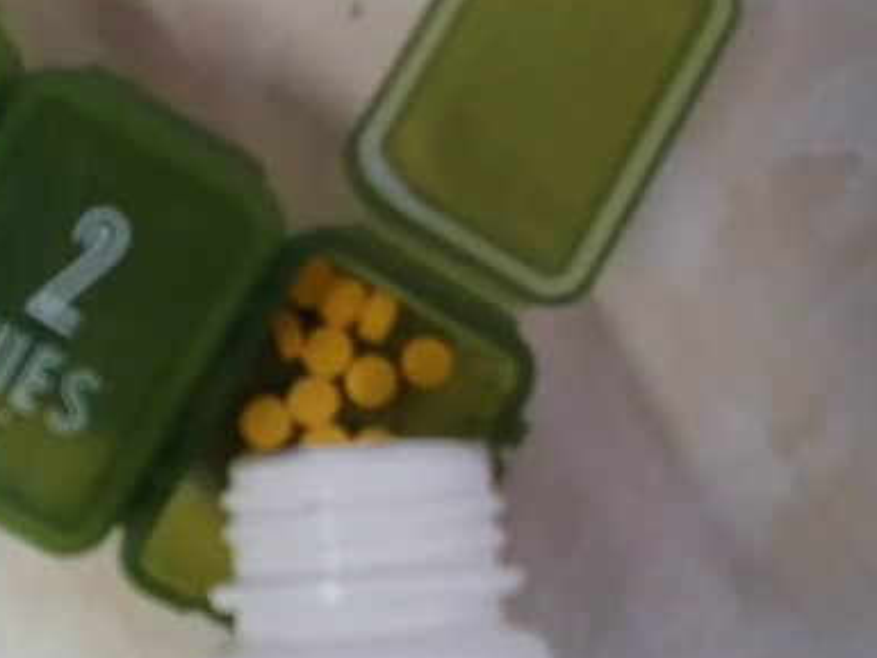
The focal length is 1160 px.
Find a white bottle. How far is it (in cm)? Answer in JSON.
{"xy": [372, 579], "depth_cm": 8.5}
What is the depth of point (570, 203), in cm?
13.3
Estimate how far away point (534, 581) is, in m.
0.135
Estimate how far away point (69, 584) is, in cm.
12.6
